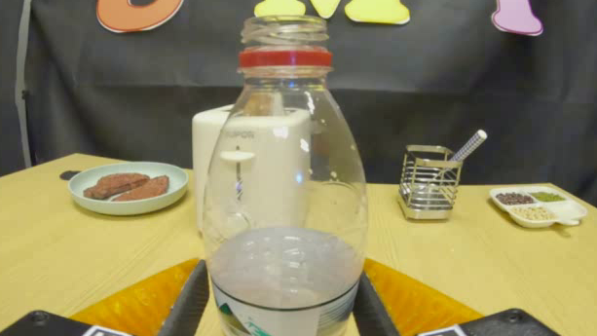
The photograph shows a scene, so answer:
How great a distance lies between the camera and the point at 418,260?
0.334 m

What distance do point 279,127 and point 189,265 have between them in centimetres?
9.2

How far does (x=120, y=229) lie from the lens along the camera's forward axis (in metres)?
0.361

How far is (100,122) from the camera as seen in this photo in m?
0.722

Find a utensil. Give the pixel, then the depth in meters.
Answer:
(430, 179), 0.417 meters

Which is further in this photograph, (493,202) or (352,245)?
(493,202)

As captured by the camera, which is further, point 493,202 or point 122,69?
point 122,69

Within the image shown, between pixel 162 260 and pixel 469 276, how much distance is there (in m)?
0.335

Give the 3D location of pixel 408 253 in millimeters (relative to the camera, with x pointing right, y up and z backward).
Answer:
(129, -117, -349)

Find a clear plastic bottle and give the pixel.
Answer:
(283, 205)

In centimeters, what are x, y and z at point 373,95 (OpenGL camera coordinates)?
(15.6, 16.7, -63.0)

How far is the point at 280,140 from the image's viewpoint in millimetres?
102

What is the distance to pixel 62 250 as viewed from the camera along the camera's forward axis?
292 mm

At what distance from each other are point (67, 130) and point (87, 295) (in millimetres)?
751

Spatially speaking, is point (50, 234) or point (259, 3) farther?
point (259, 3)

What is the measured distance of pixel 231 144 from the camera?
0.107 meters

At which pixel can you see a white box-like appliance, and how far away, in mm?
(217, 167), 113 mm

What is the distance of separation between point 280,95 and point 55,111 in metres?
0.969

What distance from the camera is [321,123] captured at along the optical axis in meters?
0.106

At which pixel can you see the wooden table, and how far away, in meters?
(34, 243), 0.287 meters

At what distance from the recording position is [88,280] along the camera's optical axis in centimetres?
25.6

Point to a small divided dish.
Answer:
(537, 205)
